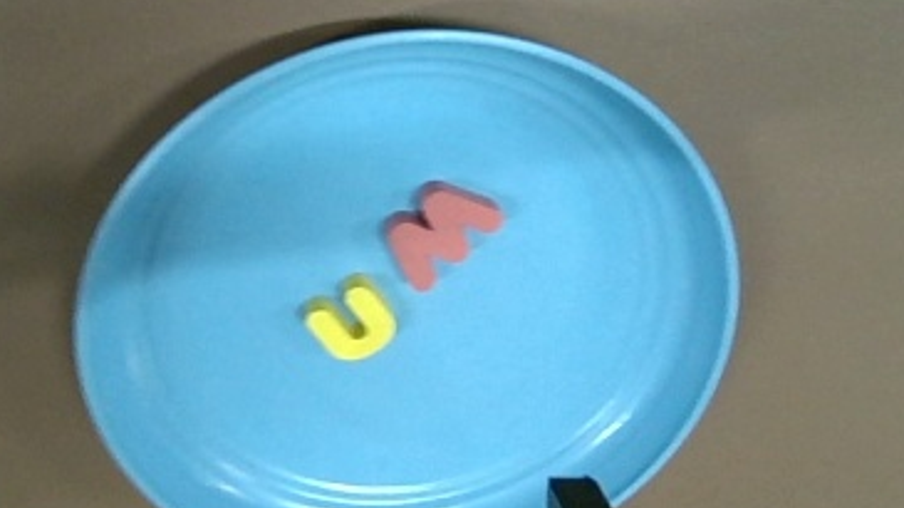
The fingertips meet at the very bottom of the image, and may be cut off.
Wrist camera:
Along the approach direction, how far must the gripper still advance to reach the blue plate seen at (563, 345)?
Roughly 5.8 in.
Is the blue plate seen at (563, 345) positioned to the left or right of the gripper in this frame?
Right.
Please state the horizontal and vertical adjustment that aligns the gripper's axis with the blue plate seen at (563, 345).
3.5 in to the right, then 0.9 in down.
